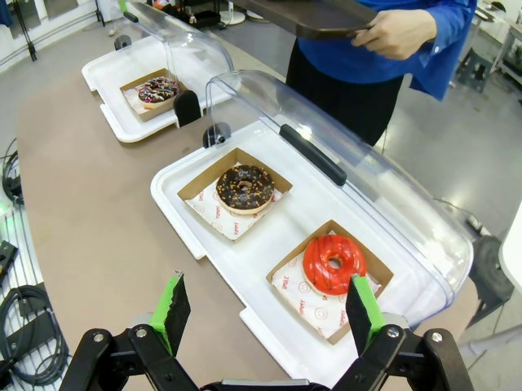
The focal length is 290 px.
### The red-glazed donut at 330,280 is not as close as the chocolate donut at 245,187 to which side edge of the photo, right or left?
Left

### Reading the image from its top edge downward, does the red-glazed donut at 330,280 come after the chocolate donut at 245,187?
Yes

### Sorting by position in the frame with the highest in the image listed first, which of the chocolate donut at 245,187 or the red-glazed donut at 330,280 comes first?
The chocolate donut

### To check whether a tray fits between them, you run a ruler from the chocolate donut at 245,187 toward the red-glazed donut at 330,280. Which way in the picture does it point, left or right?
Right

